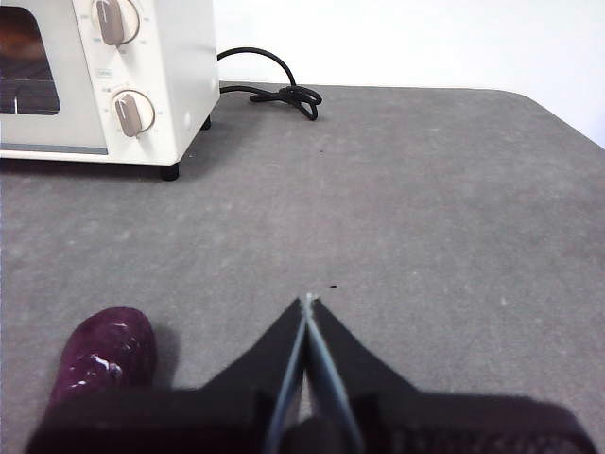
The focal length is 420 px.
| real distance the point at [218, 287] to the point at [311, 432] | 23.0 centimeters |
| the point at [236, 121] distance from lens | 58.9 centimeters |
| the point at [371, 76] depth beyond the point at [311, 432] | 65.3 centimeters |
| range offset the point at [41, 140] behind the point at [218, 287] | 8.6 centimeters |
| measured distance the point at [336, 79] to the point at [236, 121] | 24.4 centimeters |
| closer to viewer the point at [446, 427] vs the point at [336, 79] | The point at [446, 427] |
| Distance (the point at [446, 427], the point at [41, 140]) | 44.6 centimeters |
